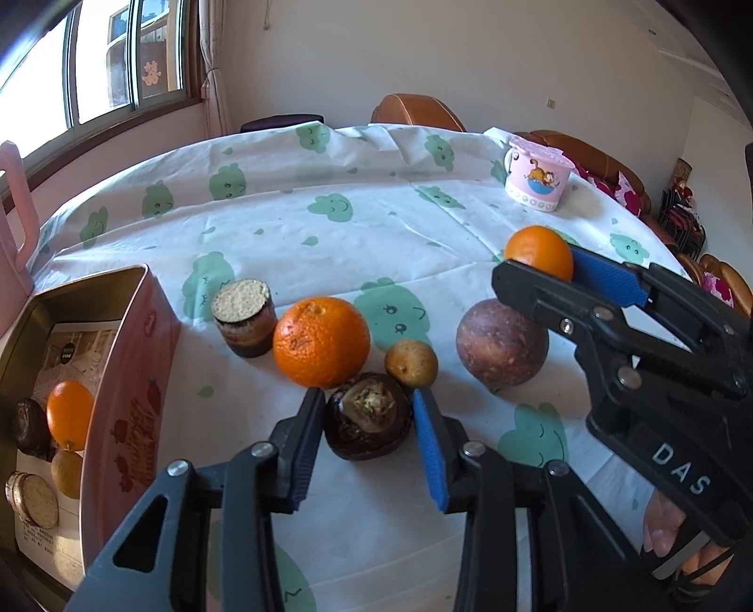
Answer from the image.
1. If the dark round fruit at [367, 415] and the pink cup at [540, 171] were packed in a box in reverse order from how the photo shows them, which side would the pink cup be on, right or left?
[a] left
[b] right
a
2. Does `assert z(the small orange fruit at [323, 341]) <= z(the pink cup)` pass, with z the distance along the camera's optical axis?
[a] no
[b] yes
b
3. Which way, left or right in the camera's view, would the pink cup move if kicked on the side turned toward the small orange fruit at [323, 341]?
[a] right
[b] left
a
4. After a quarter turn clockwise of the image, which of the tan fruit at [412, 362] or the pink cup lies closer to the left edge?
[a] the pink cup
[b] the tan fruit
b
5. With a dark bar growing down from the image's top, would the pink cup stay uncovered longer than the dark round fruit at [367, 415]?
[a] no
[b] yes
a
